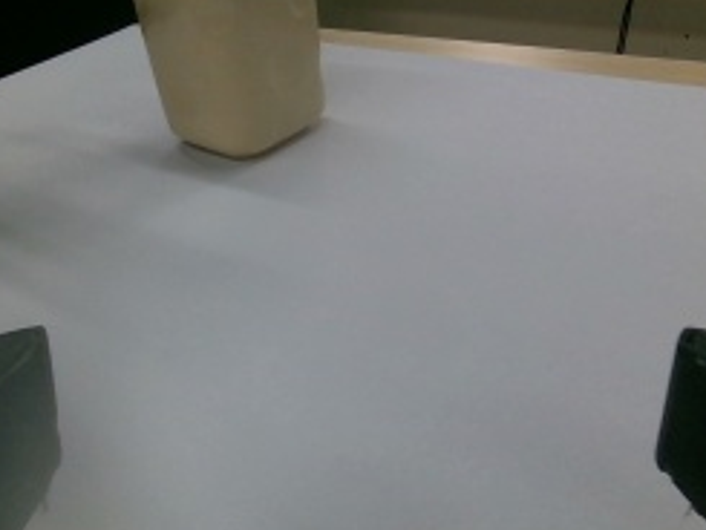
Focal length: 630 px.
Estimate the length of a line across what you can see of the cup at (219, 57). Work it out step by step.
Physical size ≈ 9.8 cm
Edge pixels: (150, 63), (317, 49)
Apparent size = √((317 - 150)² + (63 - 49)²) = 168 px
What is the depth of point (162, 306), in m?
0.28
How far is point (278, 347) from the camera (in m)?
0.24
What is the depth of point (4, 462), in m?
0.07
